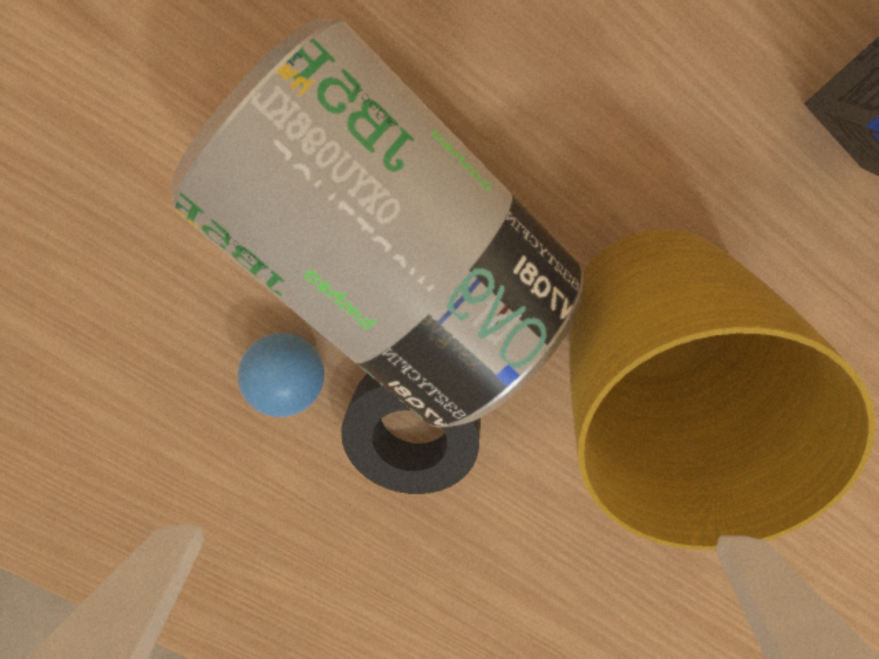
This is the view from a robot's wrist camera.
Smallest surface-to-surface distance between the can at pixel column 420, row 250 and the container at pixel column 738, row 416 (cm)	0.6
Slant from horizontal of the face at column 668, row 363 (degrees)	0
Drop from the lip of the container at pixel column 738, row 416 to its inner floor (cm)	8.4
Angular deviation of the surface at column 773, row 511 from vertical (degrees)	1
